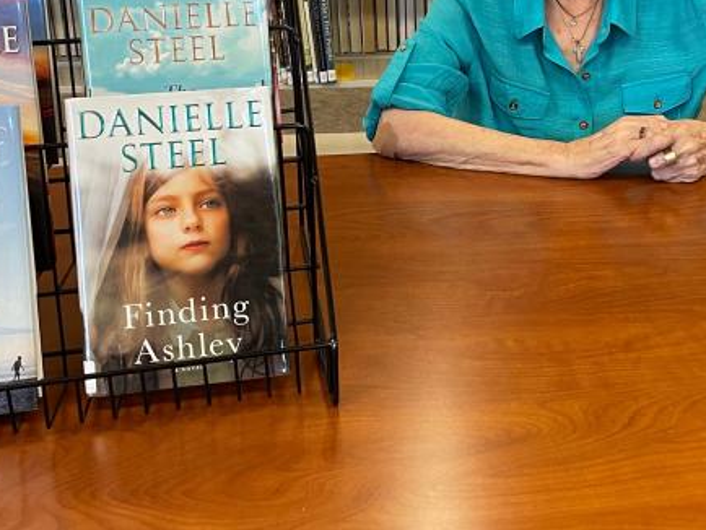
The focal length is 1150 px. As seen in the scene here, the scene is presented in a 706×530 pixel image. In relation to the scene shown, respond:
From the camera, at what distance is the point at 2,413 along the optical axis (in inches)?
37.8

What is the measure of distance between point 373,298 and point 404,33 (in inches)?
129

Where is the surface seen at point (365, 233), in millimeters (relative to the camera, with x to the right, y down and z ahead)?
(15, -36, 1304)

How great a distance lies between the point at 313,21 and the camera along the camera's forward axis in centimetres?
410

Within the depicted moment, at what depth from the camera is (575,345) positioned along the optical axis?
3.36ft

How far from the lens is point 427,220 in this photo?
1335mm

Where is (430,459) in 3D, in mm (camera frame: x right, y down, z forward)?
(59, 145, 879)

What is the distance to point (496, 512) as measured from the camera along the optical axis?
814mm

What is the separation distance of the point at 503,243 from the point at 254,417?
414 mm

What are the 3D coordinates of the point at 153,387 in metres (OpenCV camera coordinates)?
(-0.16, 0.10, 0.97)

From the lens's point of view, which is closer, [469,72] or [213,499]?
[213,499]

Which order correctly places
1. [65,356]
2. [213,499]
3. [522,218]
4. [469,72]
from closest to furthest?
[213,499] → [65,356] → [522,218] → [469,72]

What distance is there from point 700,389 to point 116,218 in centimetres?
49

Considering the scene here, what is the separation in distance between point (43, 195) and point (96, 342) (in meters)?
0.15

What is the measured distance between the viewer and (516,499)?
825mm

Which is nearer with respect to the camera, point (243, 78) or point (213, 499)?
point (213, 499)

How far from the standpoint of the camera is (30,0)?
46.2 inches

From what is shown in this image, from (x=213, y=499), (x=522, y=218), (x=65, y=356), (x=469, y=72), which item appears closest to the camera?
(x=213, y=499)

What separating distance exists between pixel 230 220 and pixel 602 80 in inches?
40.7

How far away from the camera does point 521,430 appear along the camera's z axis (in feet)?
2.97

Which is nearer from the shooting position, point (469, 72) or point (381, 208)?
point (381, 208)

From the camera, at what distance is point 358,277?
1.19m

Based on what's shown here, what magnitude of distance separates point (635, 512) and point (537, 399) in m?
0.17
